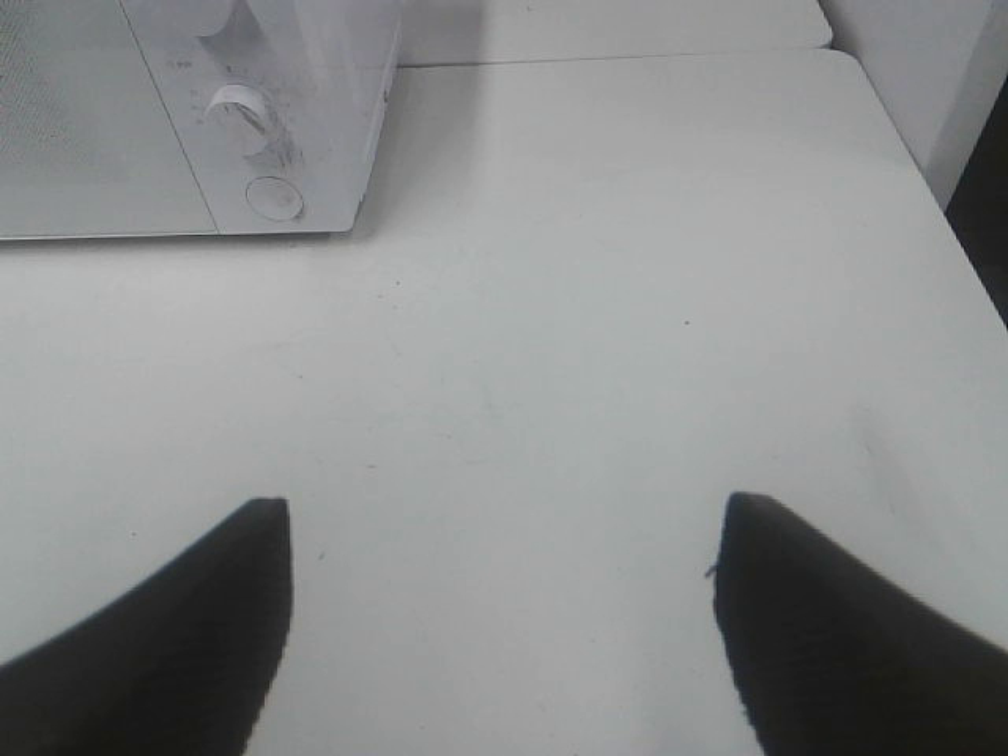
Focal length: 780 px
Query: How far does the camera sit from the round button at x=274, y=197?
(a) 0.809m (b) 0.514m
Result: b
Query: How far does the camera sit from the boxy white microwave oven?
(a) 0.947m (b) 0.472m
Result: b
Query: Tell me the width of the round button at x=274, y=197 in the real world.
(a) 0.017m (b) 0.035m
Result: b
Query: How far is the boxy white microwave oven at x=159, y=117 to the round button at x=274, y=197?
(a) 0.051m (b) 0.080m (c) 0.125m
Result: b
